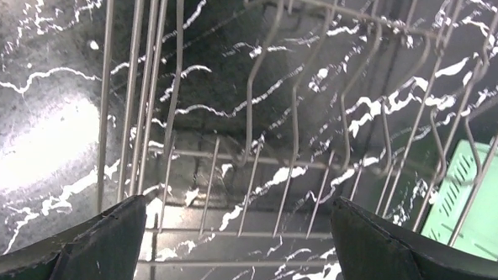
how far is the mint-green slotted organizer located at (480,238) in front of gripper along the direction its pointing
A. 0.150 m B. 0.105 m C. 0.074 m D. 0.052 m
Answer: D. 0.052 m
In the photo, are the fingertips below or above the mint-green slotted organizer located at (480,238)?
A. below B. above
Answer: B. above
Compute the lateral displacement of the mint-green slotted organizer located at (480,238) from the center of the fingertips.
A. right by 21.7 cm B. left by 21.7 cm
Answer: A. right by 21.7 cm
